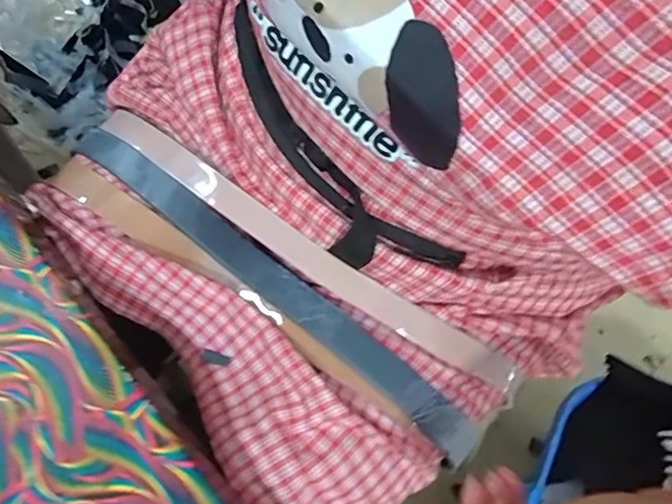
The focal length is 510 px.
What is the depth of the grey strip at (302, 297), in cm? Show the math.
Opposite edges: (93, 132), (472, 449)
Real size ≈ 36.8 cm
Size in the image = √((472 − 93)² + (449 − 132)²) = 494 px
Depth = focal length × real size / size in the image = 510 × 36.8 / 494 = 38.0 cm
